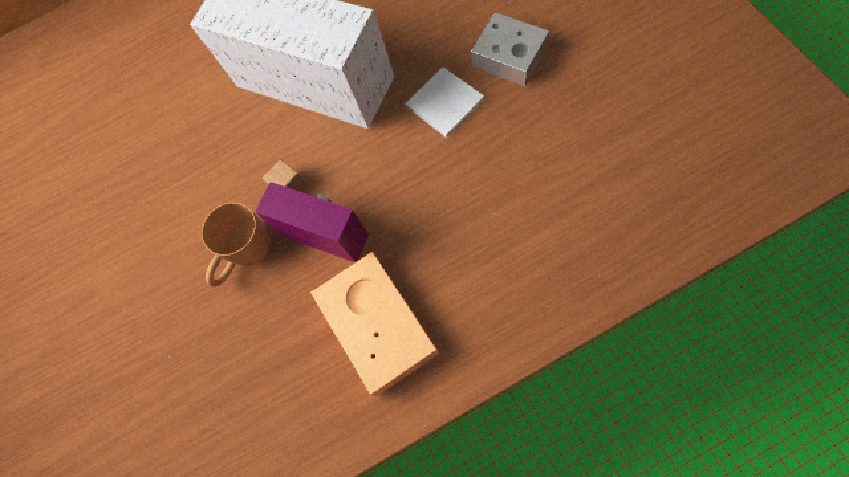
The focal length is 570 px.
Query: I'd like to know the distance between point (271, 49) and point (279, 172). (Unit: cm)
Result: 16.4 centimeters
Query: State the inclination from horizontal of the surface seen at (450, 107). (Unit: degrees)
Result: 0 degrees
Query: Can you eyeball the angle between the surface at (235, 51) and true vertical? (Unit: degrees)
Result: 0 degrees
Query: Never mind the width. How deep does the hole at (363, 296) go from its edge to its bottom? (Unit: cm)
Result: 0.7 centimeters
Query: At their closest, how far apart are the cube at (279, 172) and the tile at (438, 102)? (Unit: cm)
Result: 18.6 centimeters
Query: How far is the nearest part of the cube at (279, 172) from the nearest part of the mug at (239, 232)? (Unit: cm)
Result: 4.5 centimeters
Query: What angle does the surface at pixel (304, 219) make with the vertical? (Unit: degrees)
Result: 90 degrees
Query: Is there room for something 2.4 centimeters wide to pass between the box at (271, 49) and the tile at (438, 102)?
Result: yes
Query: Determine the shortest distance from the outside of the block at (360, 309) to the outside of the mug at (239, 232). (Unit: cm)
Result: 9.8 centimeters
